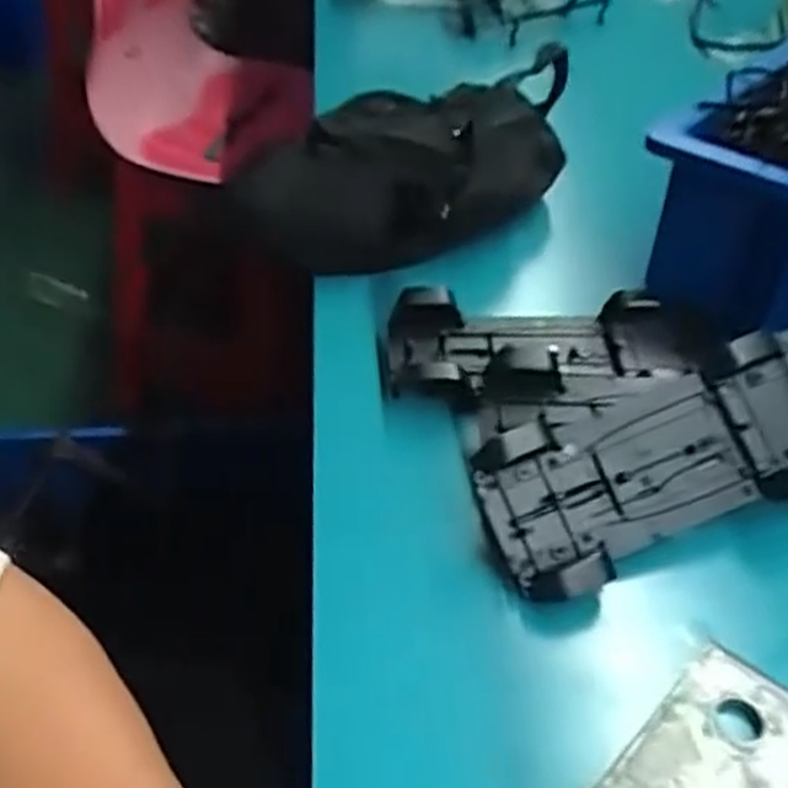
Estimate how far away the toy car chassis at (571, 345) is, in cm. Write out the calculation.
Edges: (378, 349), (721, 357)
Actual size: about 20.0 cm
Apparent size = sqrt((721 - 378)^2 + (357 - 349)^2) = 343 px
Focal length: about 890 px
Distance from the camera = focal length * actual size / apparent size = 890 * 20.0 / 343 = 51.9 cm
